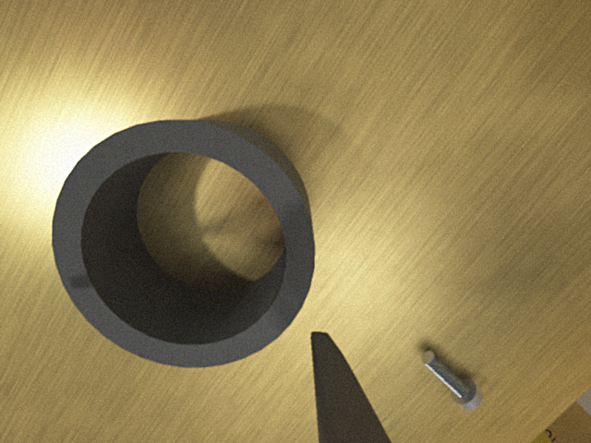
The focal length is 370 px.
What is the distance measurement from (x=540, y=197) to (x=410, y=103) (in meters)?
0.079

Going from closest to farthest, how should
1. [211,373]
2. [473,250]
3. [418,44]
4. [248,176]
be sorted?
[248,176] < [418,44] < [473,250] < [211,373]

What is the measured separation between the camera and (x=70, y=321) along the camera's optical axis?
19.8 centimetres

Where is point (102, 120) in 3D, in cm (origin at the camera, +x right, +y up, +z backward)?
(-8.9, 4.7, -16.9)

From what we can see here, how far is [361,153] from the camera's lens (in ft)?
0.565

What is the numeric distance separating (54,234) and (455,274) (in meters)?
0.181

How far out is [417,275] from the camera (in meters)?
0.189

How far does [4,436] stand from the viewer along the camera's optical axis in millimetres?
220

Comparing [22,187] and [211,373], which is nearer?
[22,187]

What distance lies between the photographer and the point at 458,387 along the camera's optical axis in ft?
0.636

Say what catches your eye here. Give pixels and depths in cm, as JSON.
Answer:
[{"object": "bolt", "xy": [460, 388], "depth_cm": 19.4}]

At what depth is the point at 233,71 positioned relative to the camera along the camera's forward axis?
16.3cm

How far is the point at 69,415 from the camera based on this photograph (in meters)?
0.215

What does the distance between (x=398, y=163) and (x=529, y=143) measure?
61 mm

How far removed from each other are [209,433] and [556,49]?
266 millimetres

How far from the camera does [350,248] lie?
18.5 cm

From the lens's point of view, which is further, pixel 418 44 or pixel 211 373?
pixel 211 373

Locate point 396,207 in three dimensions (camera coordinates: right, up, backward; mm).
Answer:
(49, 7, -179)
